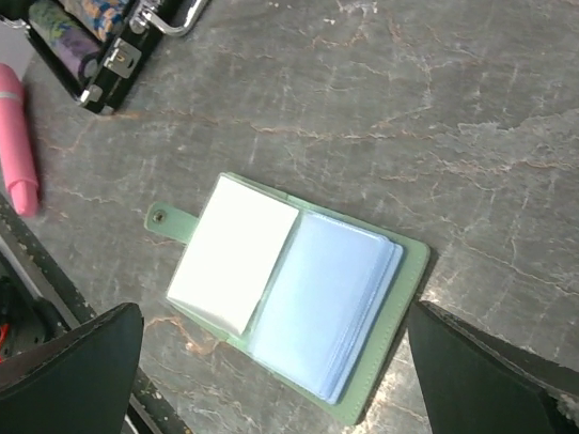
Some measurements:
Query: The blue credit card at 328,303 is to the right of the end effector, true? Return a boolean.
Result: true
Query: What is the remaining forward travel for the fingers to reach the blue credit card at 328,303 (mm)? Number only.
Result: 63
